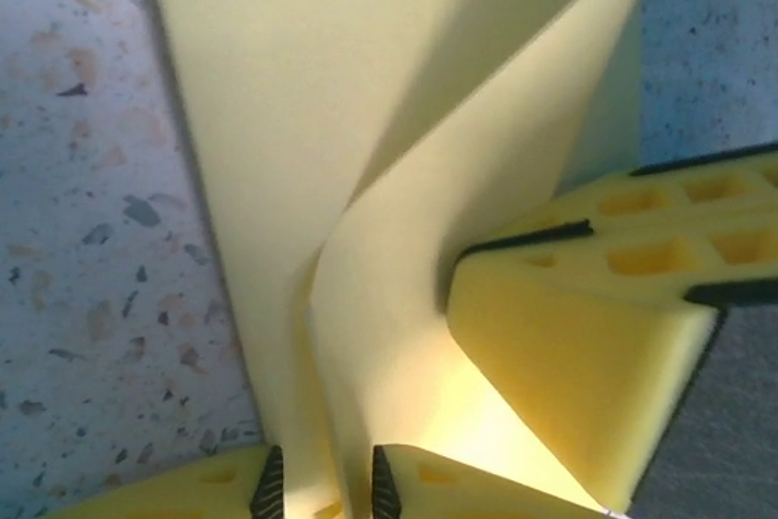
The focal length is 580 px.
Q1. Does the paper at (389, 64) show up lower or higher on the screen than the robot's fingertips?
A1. Higher

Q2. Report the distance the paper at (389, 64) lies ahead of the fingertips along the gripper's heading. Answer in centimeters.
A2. 2.3

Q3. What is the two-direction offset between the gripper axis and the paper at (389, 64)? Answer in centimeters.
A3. 0.9 to the right / 5.9 up

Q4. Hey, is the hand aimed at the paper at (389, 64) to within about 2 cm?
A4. No

